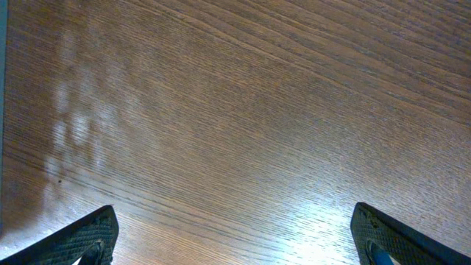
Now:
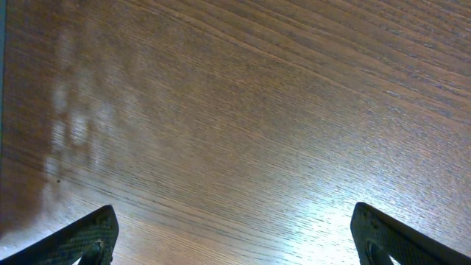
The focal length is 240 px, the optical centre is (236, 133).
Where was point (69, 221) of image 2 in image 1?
[70, 221]
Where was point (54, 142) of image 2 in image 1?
[55, 142]
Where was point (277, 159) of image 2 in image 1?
[279, 160]
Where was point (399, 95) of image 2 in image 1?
[400, 96]
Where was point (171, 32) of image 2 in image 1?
[173, 32]
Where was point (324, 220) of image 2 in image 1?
[325, 221]
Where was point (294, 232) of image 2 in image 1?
[295, 233]
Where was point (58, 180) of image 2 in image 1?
[59, 180]
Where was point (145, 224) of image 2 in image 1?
[146, 225]
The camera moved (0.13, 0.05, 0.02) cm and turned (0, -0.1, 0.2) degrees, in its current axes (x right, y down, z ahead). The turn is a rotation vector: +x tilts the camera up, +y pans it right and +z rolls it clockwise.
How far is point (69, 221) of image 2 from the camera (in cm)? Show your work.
Match in image 1: (70, 221)
Lens distortion: small
With the camera's turn undone = (70, 221) rotated by (0, 0.1, -0.2) degrees = (71, 221)
Shift in x = 71 - 69 = 2 px, too small to triangulate
Depth ≈ 23.8 cm
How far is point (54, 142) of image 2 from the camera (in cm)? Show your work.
Match in image 1: (55, 142)
Lens distortion: small
With the camera's turn undone = (55, 142) rotated by (0, 0.1, -0.2) degrees = (56, 143)
Shift in x = 56 - 54 = 2 px, too small to triangulate
Depth ≈ 20.7 cm
